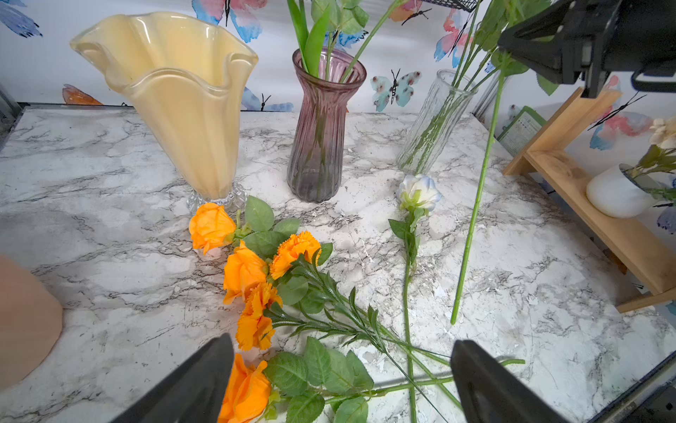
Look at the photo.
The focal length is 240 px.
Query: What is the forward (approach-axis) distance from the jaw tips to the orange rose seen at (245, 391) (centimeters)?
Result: 6.8
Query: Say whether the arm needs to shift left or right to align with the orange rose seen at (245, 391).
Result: left
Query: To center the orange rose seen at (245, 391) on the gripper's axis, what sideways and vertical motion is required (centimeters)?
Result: left: 9.2, down: 15.4
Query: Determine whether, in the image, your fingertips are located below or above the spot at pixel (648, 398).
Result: above
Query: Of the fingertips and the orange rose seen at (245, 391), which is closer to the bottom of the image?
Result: the orange rose seen at (245, 391)
